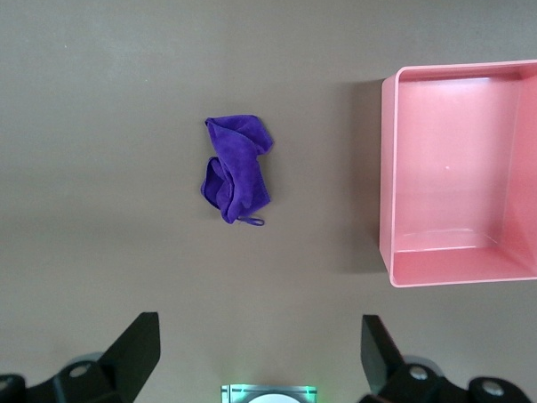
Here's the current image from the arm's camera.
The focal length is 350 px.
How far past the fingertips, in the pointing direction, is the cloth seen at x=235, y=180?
Approx. 13.9 in.
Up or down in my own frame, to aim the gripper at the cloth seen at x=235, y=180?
Go up.
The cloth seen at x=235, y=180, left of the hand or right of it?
I'm going with left.
